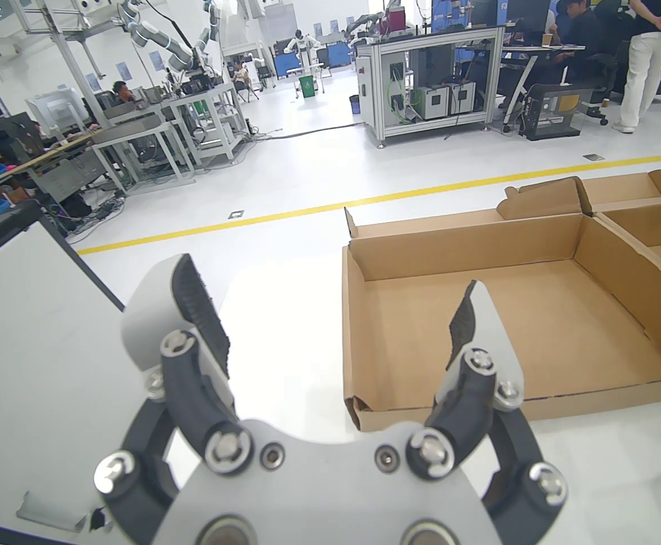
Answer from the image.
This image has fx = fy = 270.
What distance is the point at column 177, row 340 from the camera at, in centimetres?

8.2 cm.

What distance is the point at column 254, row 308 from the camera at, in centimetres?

40.1 cm.

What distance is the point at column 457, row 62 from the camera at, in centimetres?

304.6 cm.

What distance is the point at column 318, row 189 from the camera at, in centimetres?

238.9 cm.

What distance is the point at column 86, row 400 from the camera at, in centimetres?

39.0 cm.

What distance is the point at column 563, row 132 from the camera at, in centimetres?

244.4 cm.

